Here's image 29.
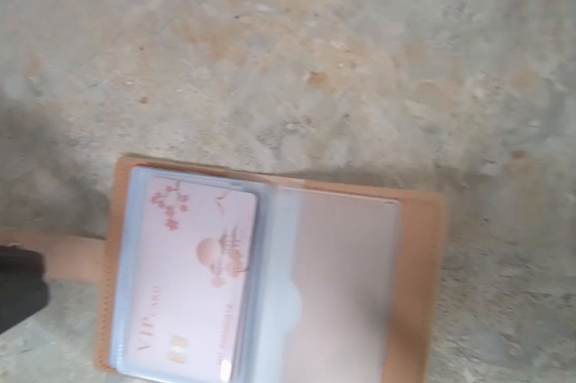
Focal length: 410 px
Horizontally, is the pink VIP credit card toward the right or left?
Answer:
left
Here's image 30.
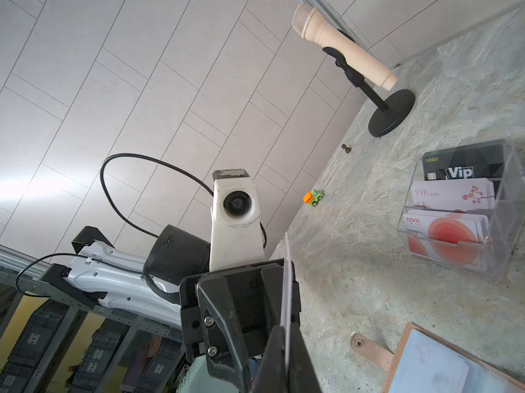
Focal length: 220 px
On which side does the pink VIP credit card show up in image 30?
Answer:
right
